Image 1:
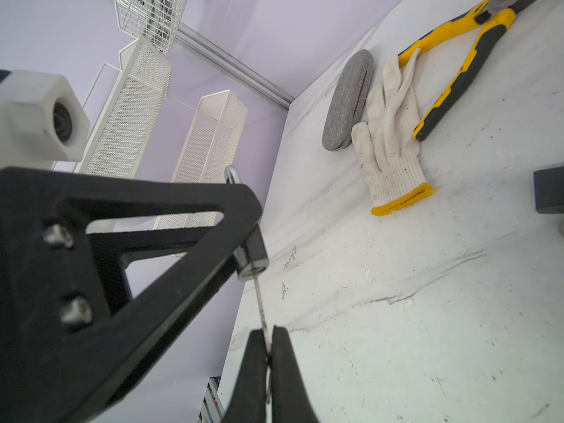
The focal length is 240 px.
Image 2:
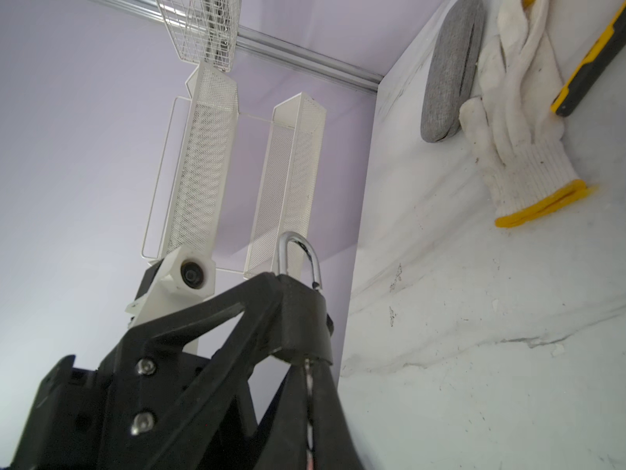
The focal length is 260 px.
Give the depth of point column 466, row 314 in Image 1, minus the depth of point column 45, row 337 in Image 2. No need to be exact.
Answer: -29 centimetres
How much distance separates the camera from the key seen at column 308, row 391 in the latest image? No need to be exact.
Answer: 8 centimetres
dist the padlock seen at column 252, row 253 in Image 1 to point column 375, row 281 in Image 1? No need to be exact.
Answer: 22 centimetres
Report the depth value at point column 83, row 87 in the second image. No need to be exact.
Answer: 51 centimetres
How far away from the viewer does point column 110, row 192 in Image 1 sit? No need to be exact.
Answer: 7 centimetres
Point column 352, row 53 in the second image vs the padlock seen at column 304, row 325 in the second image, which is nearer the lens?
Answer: the padlock seen at column 304, row 325 in the second image
